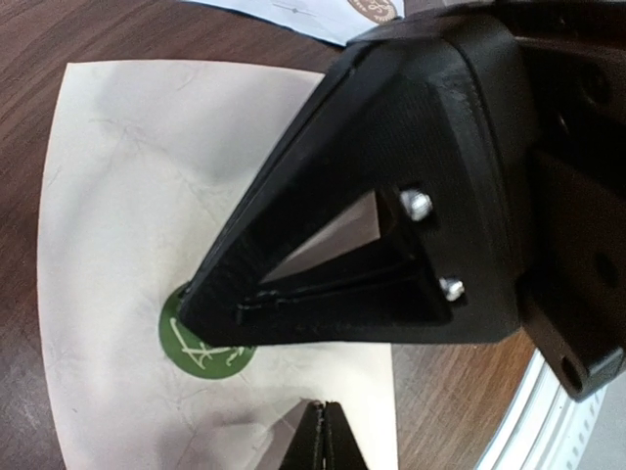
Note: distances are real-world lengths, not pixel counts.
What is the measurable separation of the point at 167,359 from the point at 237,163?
2.50 inches

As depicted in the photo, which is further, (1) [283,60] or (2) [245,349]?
(1) [283,60]

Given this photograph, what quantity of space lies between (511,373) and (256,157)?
0.152 metres

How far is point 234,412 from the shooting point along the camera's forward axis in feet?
0.287

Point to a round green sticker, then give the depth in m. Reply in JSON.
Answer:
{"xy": [198, 349], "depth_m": 0.087}

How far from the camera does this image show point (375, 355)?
0.109 m

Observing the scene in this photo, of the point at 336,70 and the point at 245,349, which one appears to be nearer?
the point at 336,70

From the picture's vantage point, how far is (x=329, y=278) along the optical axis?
82 mm

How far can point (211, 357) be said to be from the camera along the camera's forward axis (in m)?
0.088

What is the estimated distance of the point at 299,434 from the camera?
72mm

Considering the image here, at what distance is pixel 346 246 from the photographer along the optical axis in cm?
11.0

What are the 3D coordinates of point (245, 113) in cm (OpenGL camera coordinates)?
(-2.6, 4.5, -10.4)

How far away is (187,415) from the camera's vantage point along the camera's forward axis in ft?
0.269

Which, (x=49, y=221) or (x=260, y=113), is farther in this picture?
(x=260, y=113)

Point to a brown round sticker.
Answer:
(374, 9)

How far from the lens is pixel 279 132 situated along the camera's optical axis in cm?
10.8

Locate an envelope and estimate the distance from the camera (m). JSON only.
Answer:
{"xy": [117, 235], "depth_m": 0.083}

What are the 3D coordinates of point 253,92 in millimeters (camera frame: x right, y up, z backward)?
(-24, 54, -106)

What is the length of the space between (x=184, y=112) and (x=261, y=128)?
0.088ft

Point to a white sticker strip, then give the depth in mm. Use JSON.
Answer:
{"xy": [294, 13], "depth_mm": 119}

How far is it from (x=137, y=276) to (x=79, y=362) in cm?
3.2
